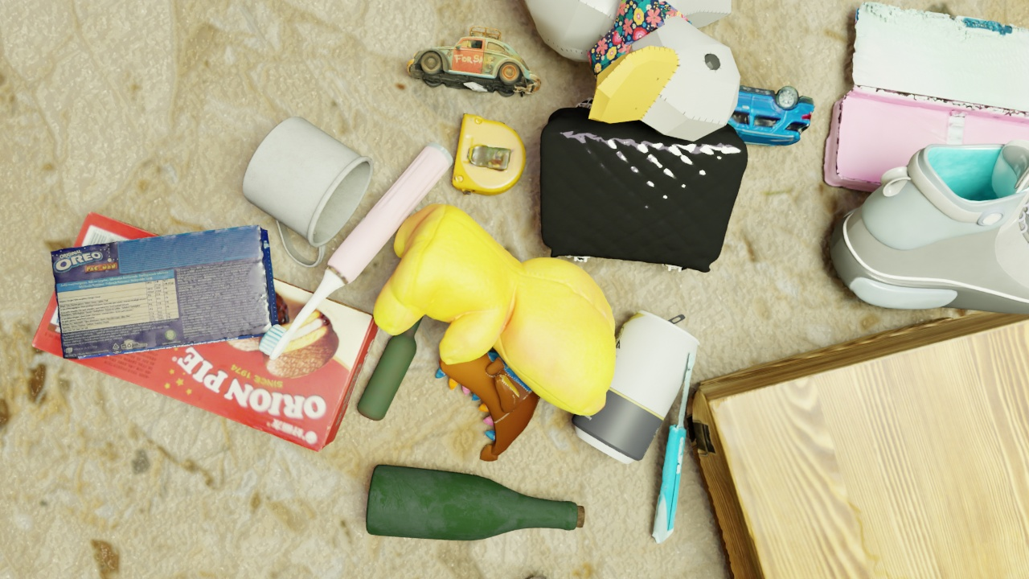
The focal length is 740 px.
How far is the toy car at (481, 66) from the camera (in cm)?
61.4
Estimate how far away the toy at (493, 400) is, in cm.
61.2
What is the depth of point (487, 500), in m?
0.570
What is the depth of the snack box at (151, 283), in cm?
54.5
